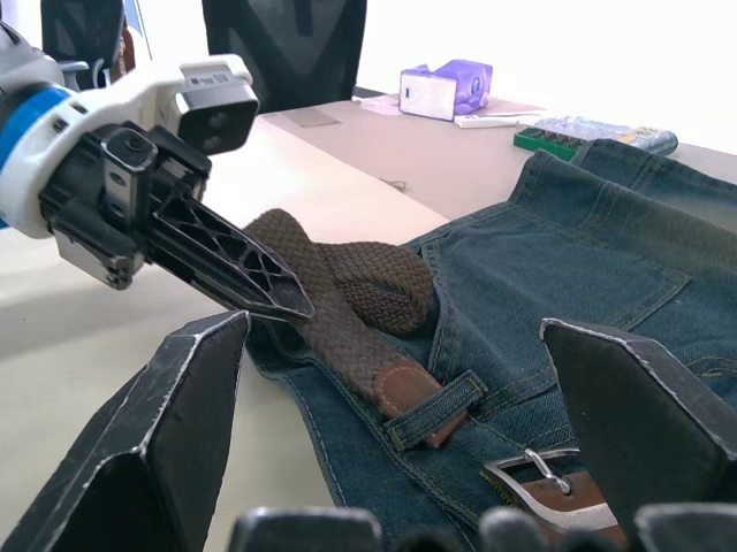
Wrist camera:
What's the camera's distance to point column 59, row 436? Give it in meters. A rough figure will do.
Answer:
0.20 m
What depth would a depth sensor at the camera report for point column 354, row 374? Give it in meters. A rough figure will do.
Answer:
0.20 m
Determine the distance from point column 90, row 367 to point column 59, row 436. Give it in meters. A rough figure will do.
Answer:
0.04 m
Which is nearer in depth, point column 670, row 147 or point column 207, row 324?
Answer:
Point column 207, row 324
Let me know the depth of point column 655, row 396. Give it in meters. A rough figure will do.
Answer:
0.07 m
Depth of point column 90, row 367 from the viewer? Give it in meters. A rough figure will do.
Answer:
0.24 m
